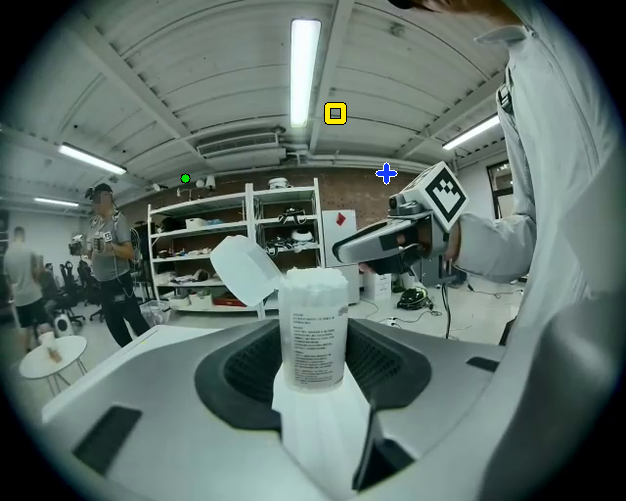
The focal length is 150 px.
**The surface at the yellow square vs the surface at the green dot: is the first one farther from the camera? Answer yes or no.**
no

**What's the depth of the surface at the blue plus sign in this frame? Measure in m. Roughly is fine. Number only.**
3.1

